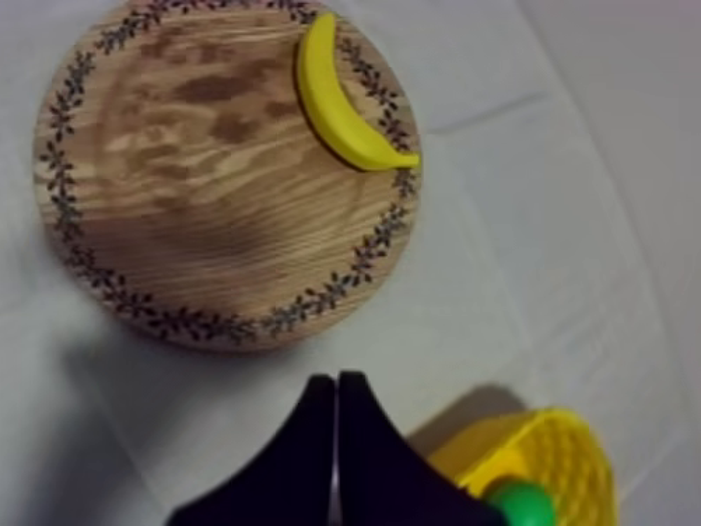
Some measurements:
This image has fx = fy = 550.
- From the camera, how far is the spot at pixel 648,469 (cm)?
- 52.8 cm from the camera.
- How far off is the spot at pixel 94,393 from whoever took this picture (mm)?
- Approximately 343 mm.
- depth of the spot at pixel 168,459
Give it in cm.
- 35.6 cm from the camera.
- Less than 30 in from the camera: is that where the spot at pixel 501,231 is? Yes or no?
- yes
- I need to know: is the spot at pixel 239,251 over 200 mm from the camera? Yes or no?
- yes
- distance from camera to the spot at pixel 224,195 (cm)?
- Its depth is about 39.5 cm.
